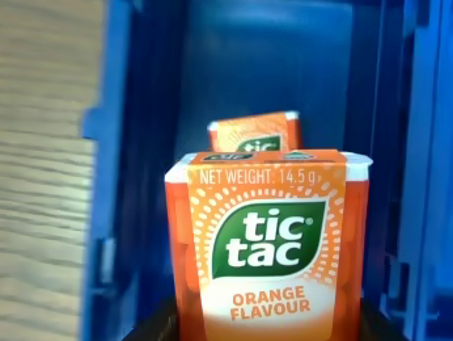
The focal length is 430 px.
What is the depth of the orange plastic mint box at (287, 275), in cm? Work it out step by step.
Real size: about 3.6 cm
Opposite edges: (174, 275), (360, 275)
Apparent size = 360 - 174 = 186 px
Depth = focal length * real size / apparent size = 430 * 3.6 / 186 = 8.3 cm
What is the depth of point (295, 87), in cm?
20.6
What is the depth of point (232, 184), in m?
0.079
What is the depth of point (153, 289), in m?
0.171
